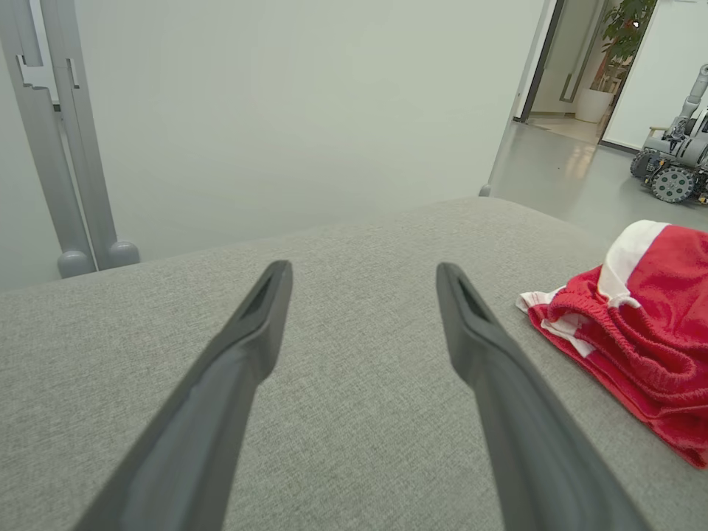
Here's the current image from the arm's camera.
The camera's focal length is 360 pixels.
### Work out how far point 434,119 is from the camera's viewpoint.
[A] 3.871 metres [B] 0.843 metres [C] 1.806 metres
[B]

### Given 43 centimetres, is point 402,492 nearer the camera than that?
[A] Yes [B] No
[A]

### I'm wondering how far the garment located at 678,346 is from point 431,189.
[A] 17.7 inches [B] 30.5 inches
[B]

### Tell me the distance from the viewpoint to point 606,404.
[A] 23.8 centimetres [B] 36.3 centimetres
[A]

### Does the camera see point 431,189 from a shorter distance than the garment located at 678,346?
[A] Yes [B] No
[B]

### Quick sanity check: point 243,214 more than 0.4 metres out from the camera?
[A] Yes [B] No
[A]

